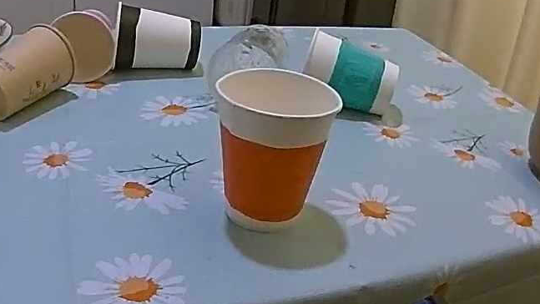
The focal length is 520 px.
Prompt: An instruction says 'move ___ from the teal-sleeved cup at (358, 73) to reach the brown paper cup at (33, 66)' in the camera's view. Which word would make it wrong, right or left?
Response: right

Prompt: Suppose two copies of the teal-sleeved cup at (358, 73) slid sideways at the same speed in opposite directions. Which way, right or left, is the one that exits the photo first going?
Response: right

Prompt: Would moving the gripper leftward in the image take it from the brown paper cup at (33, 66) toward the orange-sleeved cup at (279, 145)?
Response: no

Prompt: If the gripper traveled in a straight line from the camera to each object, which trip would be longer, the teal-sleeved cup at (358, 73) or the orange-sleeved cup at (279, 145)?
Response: the teal-sleeved cup

